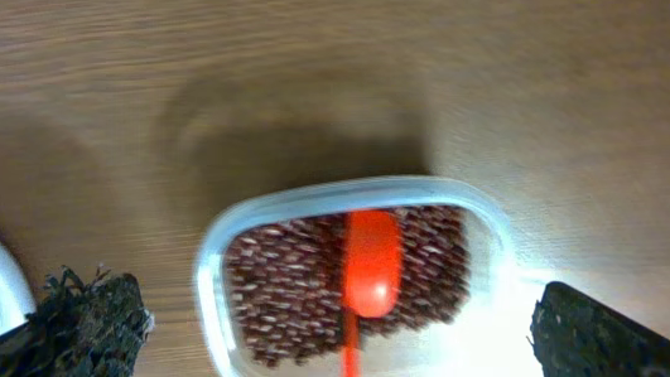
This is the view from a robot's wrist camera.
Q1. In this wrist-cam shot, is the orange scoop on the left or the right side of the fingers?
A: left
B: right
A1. B

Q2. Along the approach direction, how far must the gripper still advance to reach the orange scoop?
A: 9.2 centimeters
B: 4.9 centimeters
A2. A

